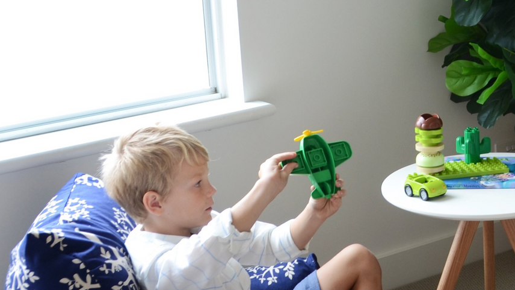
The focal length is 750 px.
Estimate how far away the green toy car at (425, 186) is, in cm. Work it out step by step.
Edge pixels: (405, 181), (446, 192)
Actual span ≈ 10.4 cm
Span in pixels = √((446 − 405)² + (192 − 181)²) = 42 px
Depth = focal length × actual span ÷ span in pixels = 750 × 10.4 ÷ 42 = 185.7 cm
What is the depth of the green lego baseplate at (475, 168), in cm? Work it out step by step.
Edge pixels: (432, 175), (507, 166)
Actual span ≈ 19.7 cm
Span in pixels = √((507 − 432)² + (175 − 166)²) = 76 px
Depth = focal length × actual span ÷ span in pixels = 750 × 19.7 ÷ 76 = 194.4 cm
